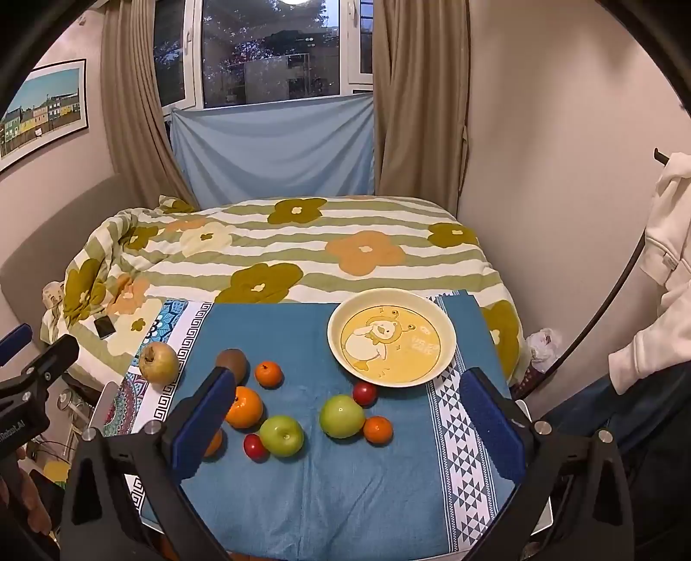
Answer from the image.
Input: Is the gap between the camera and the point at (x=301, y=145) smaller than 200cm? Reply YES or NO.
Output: YES
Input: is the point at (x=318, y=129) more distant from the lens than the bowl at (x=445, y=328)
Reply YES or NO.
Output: YES
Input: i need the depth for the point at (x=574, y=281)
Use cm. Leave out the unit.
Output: 61
